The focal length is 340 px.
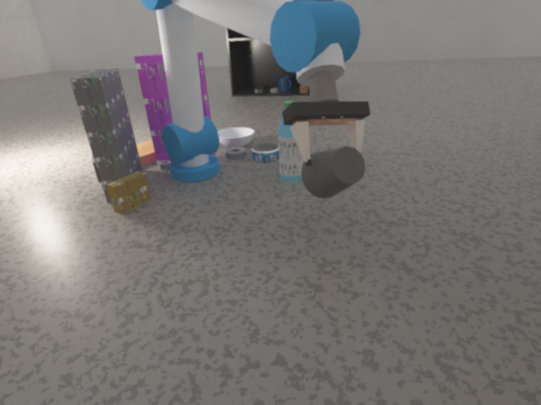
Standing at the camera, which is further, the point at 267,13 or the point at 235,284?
the point at 267,13

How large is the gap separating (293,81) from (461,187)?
1562 millimetres

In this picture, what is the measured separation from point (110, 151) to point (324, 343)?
2.004 ft

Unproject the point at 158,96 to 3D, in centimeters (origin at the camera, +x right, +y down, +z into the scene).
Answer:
(-30.8, -29.2, 92.3)

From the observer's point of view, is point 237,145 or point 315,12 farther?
point 237,145

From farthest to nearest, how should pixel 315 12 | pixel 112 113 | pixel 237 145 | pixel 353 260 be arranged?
pixel 237 145 > pixel 112 113 > pixel 353 260 > pixel 315 12

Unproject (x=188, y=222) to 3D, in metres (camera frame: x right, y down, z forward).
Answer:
(-0.170, 0.041, 0.699)

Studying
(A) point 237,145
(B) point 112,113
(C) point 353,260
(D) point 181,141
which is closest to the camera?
(C) point 353,260

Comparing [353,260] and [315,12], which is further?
[353,260]

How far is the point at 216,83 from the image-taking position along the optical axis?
2.574 meters

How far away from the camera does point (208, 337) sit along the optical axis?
0.432 metres

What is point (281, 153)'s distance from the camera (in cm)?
83.5

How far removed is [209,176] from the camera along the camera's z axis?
0.892 m

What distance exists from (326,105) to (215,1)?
0.302 m

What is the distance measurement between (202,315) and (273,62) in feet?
6.358

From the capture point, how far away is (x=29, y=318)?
0.478m

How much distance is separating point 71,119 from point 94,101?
115.7cm

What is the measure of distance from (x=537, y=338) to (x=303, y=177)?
0.379 m

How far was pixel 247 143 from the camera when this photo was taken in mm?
1123

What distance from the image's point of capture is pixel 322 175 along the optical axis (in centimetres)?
52.8

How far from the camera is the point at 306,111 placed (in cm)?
52.2

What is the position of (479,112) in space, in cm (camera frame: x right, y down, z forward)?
(86.8, -37.4, 139.2)

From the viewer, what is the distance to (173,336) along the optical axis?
0.437 m
